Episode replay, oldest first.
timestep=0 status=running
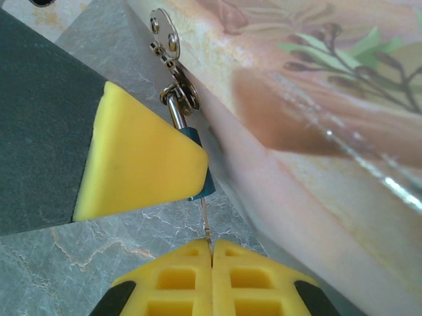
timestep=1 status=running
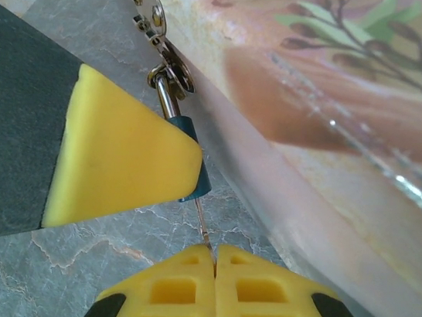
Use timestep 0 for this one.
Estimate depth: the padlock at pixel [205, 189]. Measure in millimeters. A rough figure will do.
89 millimeters
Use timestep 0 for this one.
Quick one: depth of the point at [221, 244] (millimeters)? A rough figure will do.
85 millimeters
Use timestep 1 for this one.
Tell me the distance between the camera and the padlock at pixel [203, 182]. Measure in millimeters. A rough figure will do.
91 millimeters
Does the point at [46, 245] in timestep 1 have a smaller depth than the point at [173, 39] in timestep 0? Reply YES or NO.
NO
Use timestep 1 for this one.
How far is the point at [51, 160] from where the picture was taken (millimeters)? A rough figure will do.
63 millimeters
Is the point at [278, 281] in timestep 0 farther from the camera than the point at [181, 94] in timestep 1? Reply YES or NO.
NO
